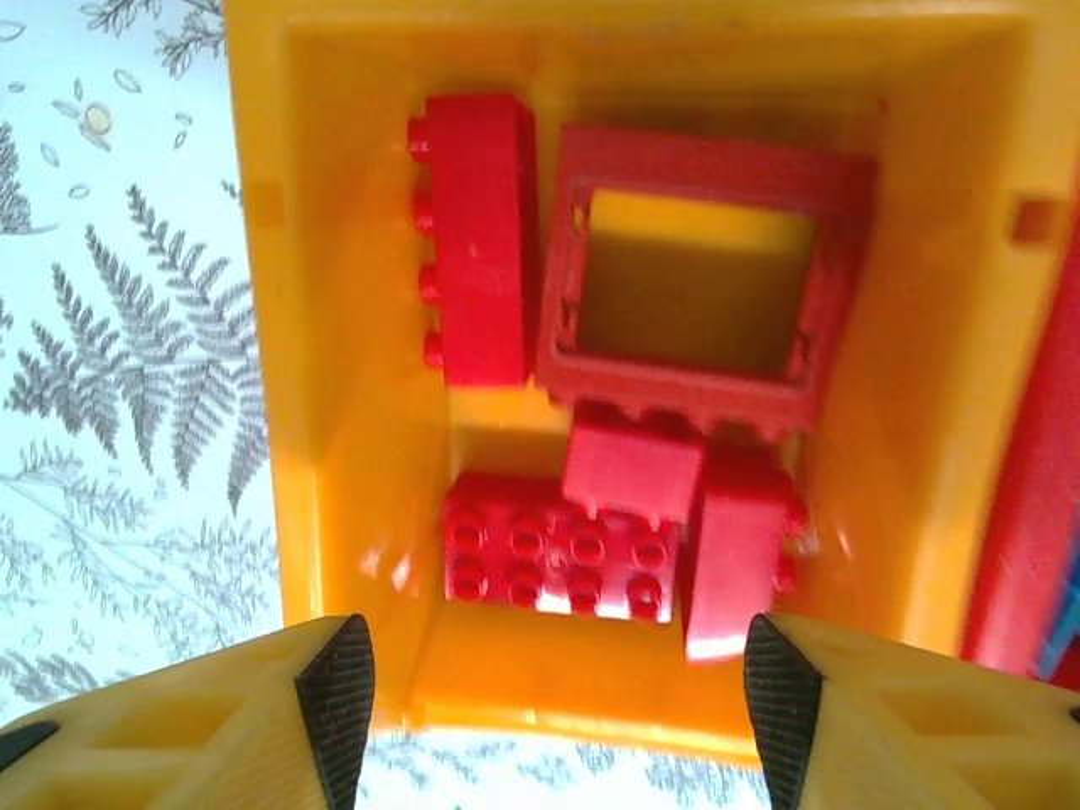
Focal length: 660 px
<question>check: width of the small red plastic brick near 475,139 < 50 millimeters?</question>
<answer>Yep.</answer>
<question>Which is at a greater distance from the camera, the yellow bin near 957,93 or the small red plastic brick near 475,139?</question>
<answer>The small red plastic brick.</answer>
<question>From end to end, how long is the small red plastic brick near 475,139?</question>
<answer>61 millimeters.</answer>
